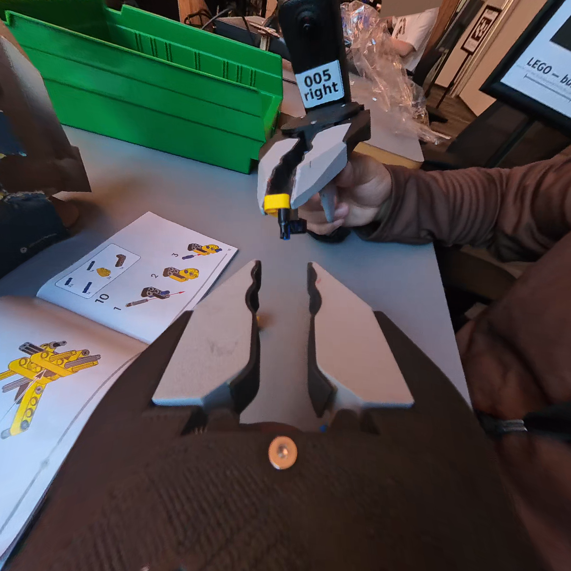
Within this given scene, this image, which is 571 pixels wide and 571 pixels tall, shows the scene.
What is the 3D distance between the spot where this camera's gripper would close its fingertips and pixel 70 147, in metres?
0.196

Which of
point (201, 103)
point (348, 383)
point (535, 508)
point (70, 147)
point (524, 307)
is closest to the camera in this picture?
point (348, 383)

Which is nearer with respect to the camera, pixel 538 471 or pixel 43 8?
pixel 538 471

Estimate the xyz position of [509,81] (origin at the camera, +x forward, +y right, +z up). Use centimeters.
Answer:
(48.2, 45.2, 41.1)

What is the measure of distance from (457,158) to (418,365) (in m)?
0.848

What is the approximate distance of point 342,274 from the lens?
263mm

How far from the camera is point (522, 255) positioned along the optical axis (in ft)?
1.075

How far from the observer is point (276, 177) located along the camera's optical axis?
6.43 inches

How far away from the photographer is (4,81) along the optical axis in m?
0.150

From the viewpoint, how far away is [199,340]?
3.19 inches

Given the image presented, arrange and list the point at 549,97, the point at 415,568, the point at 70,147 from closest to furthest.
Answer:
the point at 415,568
the point at 70,147
the point at 549,97

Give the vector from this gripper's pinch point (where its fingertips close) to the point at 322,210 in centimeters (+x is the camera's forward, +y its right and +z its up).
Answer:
(9.9, 3.9, 6.4)

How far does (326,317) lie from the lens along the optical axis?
0.091 m

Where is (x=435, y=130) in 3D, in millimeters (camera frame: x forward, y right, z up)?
(3097, 1939, 2005)

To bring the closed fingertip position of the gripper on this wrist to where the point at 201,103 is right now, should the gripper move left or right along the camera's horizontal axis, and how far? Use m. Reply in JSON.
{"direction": "left", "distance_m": 0.095}

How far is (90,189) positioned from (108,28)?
34.6 cm

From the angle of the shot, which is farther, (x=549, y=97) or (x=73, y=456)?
(x=549, y=97)

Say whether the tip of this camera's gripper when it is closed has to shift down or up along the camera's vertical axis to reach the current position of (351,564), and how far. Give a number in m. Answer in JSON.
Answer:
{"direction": "down", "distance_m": 0.058}

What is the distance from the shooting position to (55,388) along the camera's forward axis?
0.123m

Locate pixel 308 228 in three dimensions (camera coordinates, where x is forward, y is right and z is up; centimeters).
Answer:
(28.0, 2.7, 6.7)

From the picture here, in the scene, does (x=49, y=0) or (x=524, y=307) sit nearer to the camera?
(x=524, y=307)

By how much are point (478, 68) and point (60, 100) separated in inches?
251.31

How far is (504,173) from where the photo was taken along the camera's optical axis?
12.65 inches

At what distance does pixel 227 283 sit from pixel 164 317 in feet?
0.332

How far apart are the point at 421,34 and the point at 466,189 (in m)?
1.836

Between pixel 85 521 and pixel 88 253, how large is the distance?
22.4 centimetres

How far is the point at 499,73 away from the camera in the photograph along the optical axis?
482 millimetres
